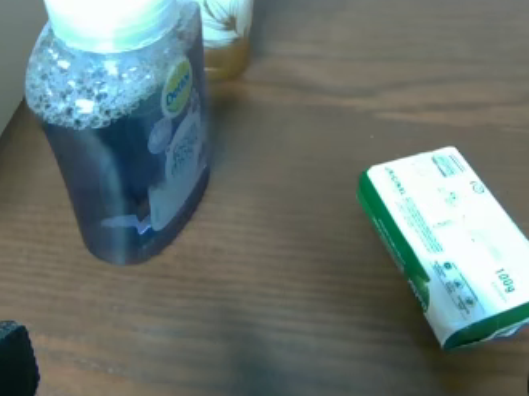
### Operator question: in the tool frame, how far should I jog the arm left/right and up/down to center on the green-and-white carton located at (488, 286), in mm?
right 88 mm / down 57 mm

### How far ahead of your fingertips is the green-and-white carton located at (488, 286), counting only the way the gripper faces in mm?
106 mm

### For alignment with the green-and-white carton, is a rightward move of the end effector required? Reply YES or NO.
YES

